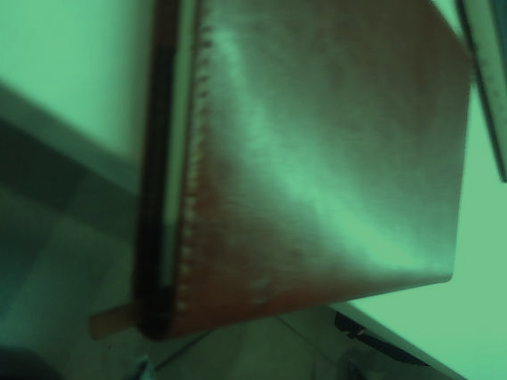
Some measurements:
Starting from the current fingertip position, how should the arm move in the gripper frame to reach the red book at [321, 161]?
Move the gripper 2.1cm right, 3.0cm up and 6.1cm forward.
